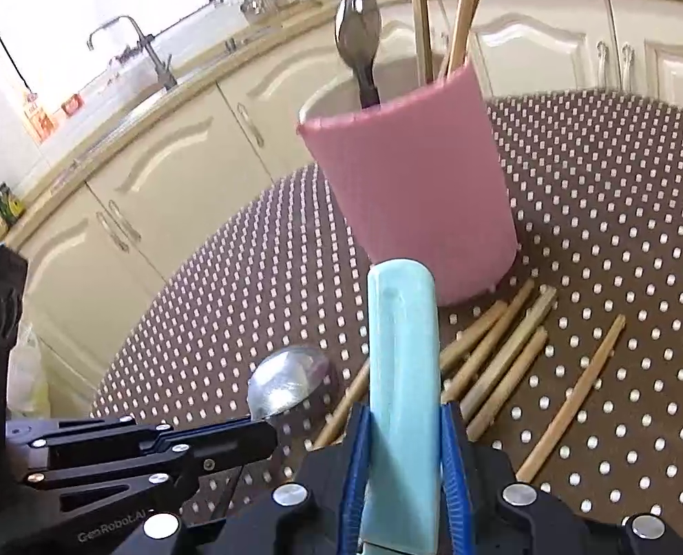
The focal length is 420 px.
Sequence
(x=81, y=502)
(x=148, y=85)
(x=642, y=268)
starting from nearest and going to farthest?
(x=81, y=502), (x=642, y=268), (x=148, y=85)

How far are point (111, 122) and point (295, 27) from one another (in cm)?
83.6

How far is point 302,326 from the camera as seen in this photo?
0.251m

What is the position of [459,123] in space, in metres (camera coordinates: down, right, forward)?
(-0.061, 0.044, 0.155)

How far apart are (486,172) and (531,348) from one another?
0.079m

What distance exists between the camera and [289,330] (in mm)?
254

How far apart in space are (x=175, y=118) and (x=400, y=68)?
0.989m

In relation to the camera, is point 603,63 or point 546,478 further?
point 603,63

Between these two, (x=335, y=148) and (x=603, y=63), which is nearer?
(x=335, y=148)

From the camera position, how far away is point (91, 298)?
3.563 ft

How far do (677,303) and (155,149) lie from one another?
1.138 m

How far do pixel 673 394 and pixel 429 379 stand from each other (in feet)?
0.346

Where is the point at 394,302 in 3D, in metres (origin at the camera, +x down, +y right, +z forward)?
(0.008, 0.016, 0.129)

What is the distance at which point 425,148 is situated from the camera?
0.157m

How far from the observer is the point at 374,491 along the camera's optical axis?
10.0cm

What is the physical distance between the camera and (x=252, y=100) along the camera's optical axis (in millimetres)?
1081

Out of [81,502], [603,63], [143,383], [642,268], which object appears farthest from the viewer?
[603,63]

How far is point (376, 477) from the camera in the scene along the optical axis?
10.2cm

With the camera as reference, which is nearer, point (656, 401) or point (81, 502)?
point (81, 502)

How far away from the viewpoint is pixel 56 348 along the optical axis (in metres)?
1.079

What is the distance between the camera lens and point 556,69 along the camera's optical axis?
2.073ft

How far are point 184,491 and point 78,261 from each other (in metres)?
1.137

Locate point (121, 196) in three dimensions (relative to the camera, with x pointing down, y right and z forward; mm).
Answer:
(-222, -596, 1022)
